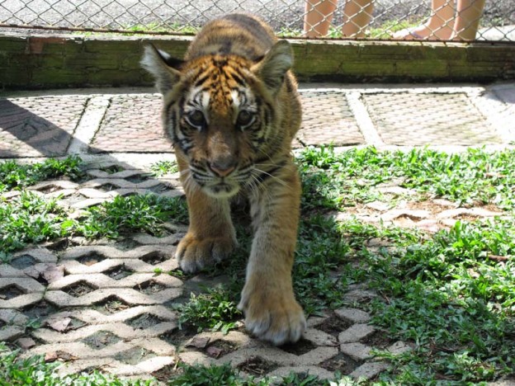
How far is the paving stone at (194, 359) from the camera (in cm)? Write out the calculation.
Opposite edges: (178, 357), (214, 359)
Actual size ≈ 16.6 cm
Size in the image = √((214 − 178)² + (359 − 357)²) = 36 px
Focal length ≈ 780 px
Distance = focal length × actual size / size in the image = 780 × 16.6 / 36 = 359.7 cm
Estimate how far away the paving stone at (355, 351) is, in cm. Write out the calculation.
Opposite edges: (340, 350), (371, 350)
Actual size ≈ 14.8 cm
Size in the image = 371 − 340 = 31 px
Distance = focal length × actual size / size in the image = 780 × 14.8 / 31 = 372.4 cm
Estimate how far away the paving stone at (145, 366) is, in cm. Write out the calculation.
Opposite edges: (111, 373), (174, 358)
Actual size ≈ 29.6 cm
Size in the image = √((174 − 111)² + (373 − 358)²) = 65 px
Distance = focal length × actual size / size in the image = 780 × 29.6 / 65 = 355.2 cm
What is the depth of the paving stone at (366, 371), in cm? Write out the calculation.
Opposite edges: (349, 375), (388, 364)
Actual size ≈ 18.3 cm
Size in the image = √((388 − 349)² + (375 − 364)²) = 41 px
Distance = focal length × actual size / size in the image = 780 × 18.3 / 41 = 348.1 cm
